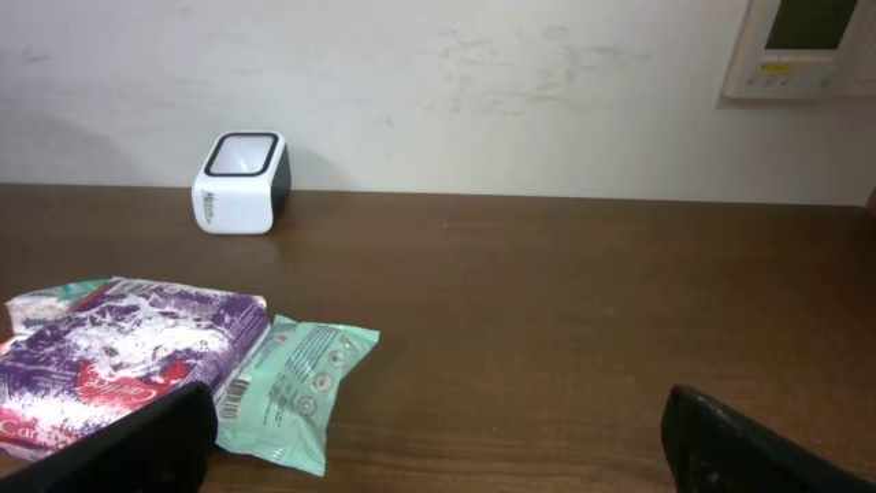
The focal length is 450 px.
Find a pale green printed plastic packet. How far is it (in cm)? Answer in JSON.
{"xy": [278, 399], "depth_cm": 25.9}
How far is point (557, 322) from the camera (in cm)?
38.9
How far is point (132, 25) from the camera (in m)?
0.538
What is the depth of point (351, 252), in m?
0.490
